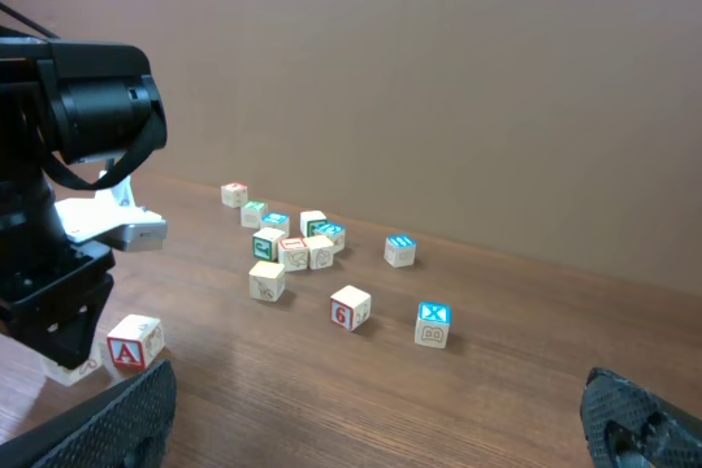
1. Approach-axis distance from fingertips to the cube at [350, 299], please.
The cube at [350, 299]: 10.9 inches.
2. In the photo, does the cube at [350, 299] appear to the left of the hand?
Yes
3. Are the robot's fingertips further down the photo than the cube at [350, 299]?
Yes.
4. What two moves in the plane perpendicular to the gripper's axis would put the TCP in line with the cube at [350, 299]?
Move the gripper 1.2 inches to the left and 6.3 inches down.
